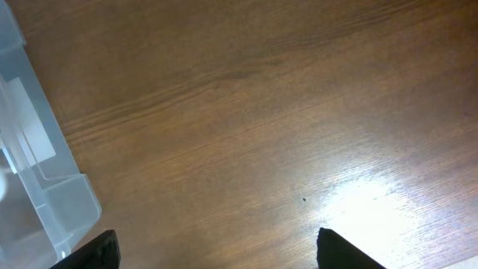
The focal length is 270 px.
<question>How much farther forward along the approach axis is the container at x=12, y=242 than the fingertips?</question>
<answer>23cm</answer>
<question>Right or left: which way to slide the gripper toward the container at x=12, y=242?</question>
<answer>Left</answer>
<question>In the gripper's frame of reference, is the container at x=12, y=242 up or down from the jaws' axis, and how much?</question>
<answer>23cm down</answer>
